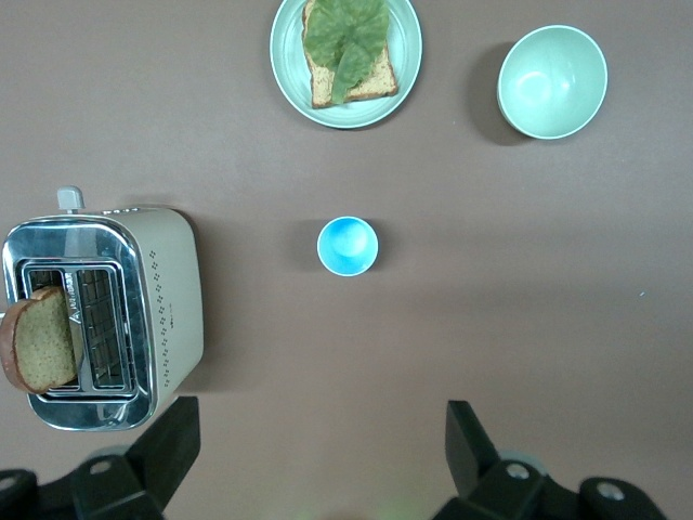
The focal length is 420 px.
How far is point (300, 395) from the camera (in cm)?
66.5
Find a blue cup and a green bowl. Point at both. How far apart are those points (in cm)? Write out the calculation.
Blue cup: at (348, 241), depth ≈ 60.9 cm
Green bowl: at (552, 78), depth ≈ 56.0 cm
Difference across the image ≈ 35.0 cm
Depth difference = 60.9 − 56.0 = 4.9 cm
Distance = √(difference across the image² + depth difference²) = √(35.0² + 4.9²) = 35.3 cm
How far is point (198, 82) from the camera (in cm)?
58.0
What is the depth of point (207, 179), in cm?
60.5
